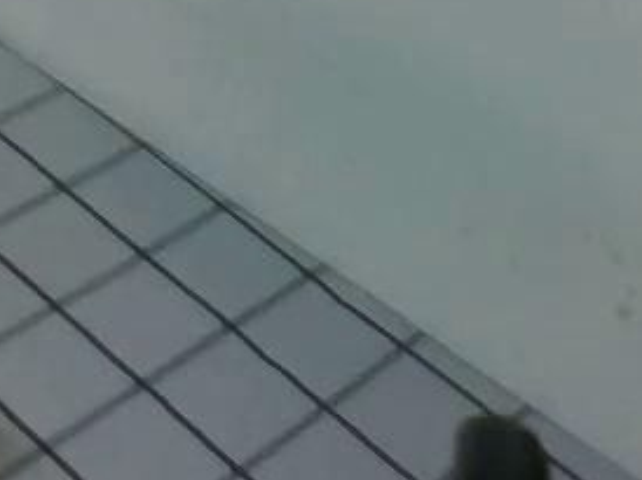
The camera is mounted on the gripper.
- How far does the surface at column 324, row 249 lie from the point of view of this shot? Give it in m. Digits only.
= 0.538
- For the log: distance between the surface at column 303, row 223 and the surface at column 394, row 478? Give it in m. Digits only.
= 0.106
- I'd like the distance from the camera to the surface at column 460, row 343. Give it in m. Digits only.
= 0.513
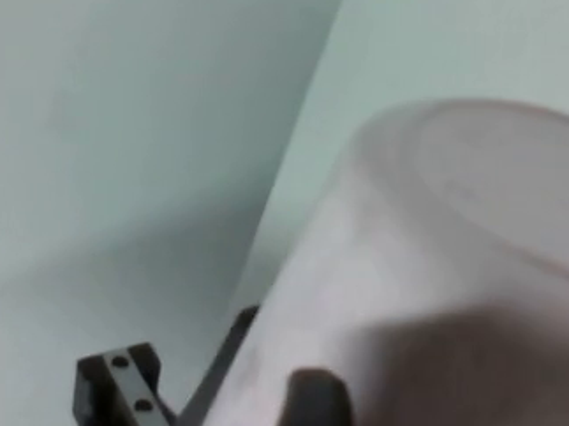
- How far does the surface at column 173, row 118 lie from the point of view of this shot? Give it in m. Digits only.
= 1.222
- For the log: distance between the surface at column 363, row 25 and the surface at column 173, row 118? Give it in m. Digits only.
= 0.249
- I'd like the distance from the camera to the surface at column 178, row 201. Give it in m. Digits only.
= 1.243
